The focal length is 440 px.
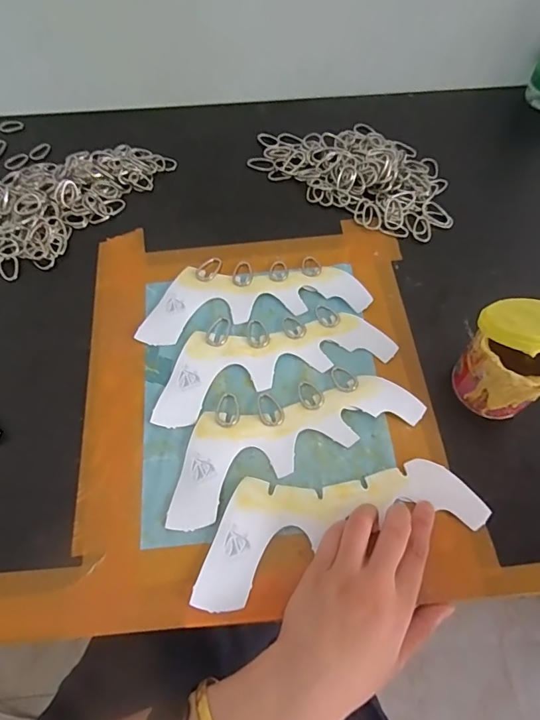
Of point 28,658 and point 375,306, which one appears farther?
point 28,658

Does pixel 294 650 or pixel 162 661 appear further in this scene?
pixel 162 661

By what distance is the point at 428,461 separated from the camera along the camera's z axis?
35.1 cm

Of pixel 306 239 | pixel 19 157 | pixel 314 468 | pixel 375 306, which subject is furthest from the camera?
pixel 19 157

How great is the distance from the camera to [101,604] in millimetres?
313

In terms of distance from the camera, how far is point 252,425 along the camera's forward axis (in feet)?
1.210

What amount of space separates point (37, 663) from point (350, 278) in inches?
39.26

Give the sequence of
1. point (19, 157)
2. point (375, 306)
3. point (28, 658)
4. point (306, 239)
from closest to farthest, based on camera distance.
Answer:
point (375, 306)
point (306, 239)
point (19, 157)
point (28, 658)

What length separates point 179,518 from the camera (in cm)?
33.7

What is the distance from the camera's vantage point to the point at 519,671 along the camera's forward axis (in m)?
0.896

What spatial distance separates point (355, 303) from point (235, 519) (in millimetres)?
226

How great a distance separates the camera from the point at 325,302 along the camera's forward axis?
1.404 feet

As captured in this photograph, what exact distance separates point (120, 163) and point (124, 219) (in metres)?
0.075

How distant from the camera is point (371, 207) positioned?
482mm

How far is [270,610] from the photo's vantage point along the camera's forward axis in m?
0.307

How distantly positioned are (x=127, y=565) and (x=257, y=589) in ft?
0.318

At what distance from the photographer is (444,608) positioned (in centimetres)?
31.0

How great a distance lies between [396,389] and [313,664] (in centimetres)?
20.9

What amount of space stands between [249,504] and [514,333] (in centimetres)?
23.2

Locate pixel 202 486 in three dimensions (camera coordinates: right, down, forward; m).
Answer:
(-0.053, 0.099, 0.344)

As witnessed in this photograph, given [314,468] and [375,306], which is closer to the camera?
[314,468]

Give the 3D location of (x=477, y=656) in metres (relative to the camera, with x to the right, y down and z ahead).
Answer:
(0.434, 0.618, 0.920)

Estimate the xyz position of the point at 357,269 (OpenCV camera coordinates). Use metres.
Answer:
(0.090, -0.092, 0.450)
